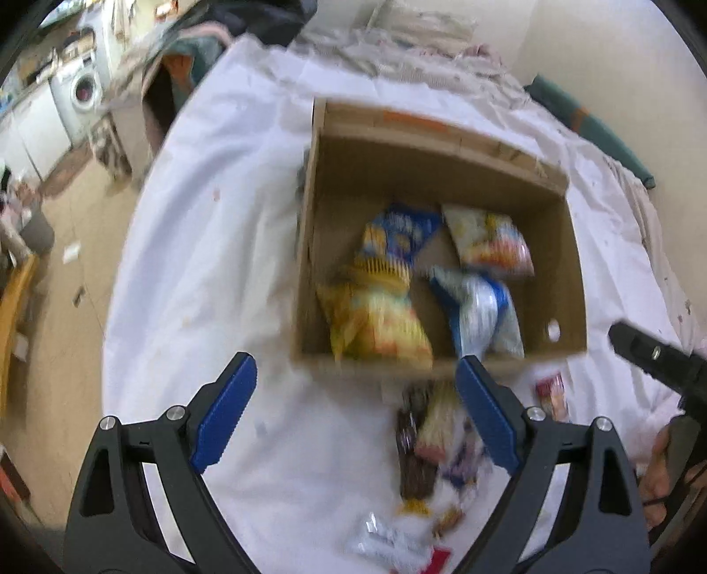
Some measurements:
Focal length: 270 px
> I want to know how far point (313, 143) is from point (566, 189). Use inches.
About 11.3 in, straight-line.
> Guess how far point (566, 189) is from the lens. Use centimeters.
23.6 cm from the camera.
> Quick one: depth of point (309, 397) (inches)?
About 8.9 in from the camera.
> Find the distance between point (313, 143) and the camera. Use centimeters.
19.4 cm.
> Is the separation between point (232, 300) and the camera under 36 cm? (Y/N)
Y
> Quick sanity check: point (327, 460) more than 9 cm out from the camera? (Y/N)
Y
